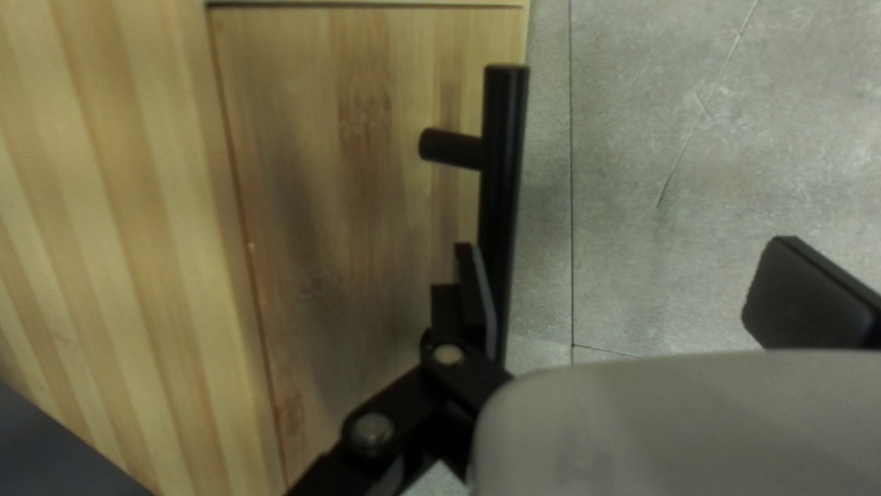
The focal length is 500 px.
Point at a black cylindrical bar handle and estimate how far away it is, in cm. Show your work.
Pixel: (448, 147)
Opposite edges: (418, 141), (481, 154)
Span in pixels = sqrt((481 - 418)**2 + (154 - 141)**2) = 64 px
True span ~ 2.0 cm
Depth = focal length * true span / span in pixels = 500 * 2.0 / 64 = 15.6 cm
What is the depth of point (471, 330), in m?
0.111
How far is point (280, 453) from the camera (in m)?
0.128
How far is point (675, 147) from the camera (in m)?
0.197
